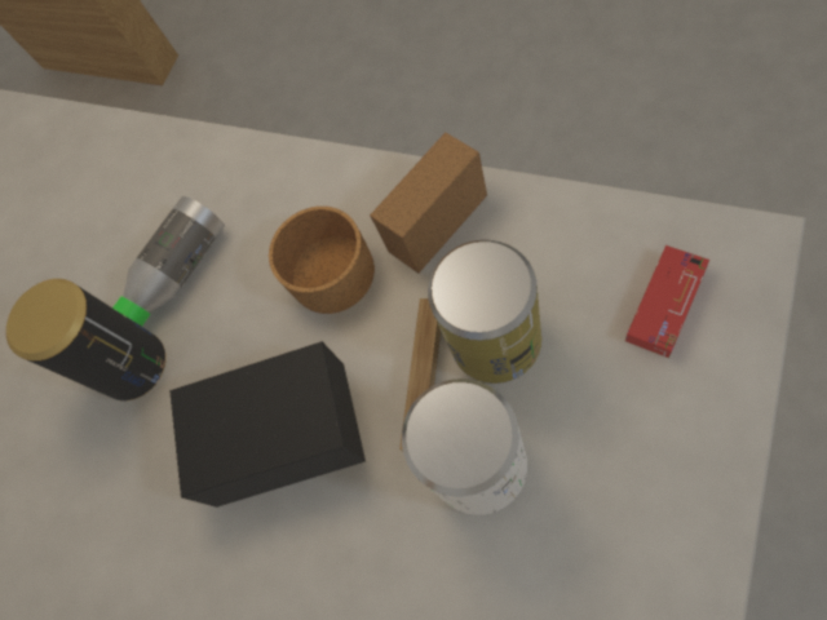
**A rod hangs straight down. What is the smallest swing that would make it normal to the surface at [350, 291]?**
89°.

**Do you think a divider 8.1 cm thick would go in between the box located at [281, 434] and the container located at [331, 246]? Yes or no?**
No.

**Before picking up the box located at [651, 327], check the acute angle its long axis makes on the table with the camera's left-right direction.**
62°.

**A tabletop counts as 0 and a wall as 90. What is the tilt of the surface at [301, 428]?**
0°.

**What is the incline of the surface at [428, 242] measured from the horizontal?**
90°.

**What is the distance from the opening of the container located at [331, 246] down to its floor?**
4.6 cm.

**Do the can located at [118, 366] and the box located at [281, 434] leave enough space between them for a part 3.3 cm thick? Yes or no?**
Yes.

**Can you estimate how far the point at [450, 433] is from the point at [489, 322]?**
7.7 cm.

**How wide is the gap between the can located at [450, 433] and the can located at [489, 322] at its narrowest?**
2.7 cm.

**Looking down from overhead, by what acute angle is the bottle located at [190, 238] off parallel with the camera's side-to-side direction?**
59°.

